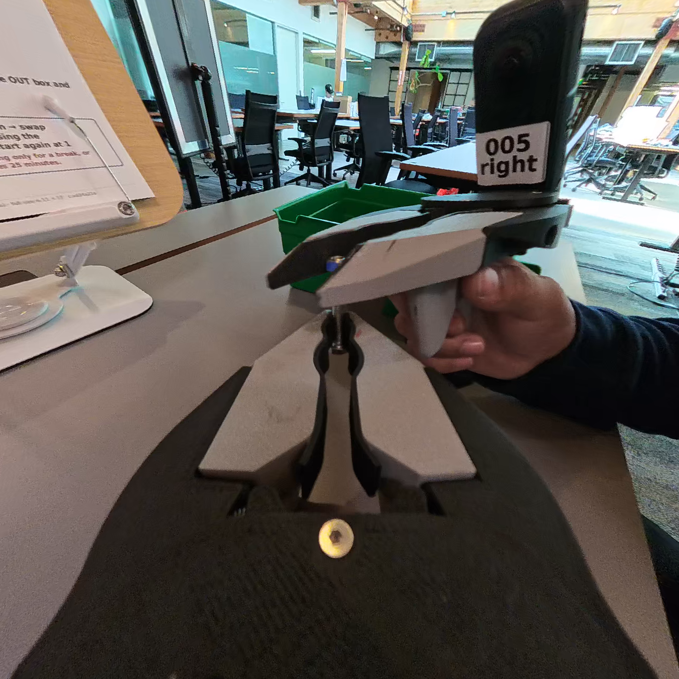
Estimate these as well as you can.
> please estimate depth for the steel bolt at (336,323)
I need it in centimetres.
About 12.6 cm.
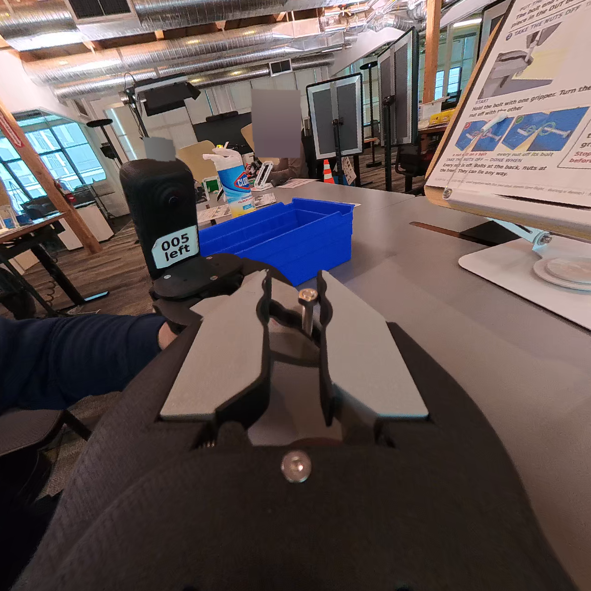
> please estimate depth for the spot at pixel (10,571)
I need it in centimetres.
About 25.2 cm.
